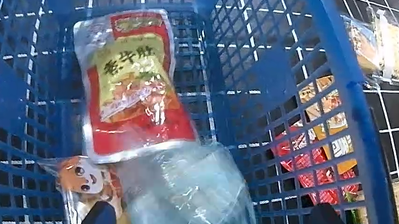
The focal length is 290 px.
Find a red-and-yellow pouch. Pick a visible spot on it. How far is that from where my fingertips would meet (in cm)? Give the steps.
Where the fingertips would meet: pixel (210, 201), depth: about 13.1 cm
Red-and-yellow pouch: pixel (131, 86), depth: about 19.4 cm
Ahead = object depth - fingertip depth = 19.4 - 13.1 = 6.3 cm
Right of the fingertips: about -5.5 cm
Down from the fingertips: about -6.2 cm
Straight-line distance = sqrt(ahead^2 + right^2 + down^2) = sqrt(6.3^2 + (-5.5)^2 + (-6.2)^2) = 10.4 cm
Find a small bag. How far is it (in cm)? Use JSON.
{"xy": [84, 182], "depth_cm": 15.1}
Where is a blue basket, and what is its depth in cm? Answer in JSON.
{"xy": [306, 8], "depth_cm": 13.7}
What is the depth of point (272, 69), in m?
0.177
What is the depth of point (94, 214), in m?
0.097
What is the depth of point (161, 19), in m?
0.238
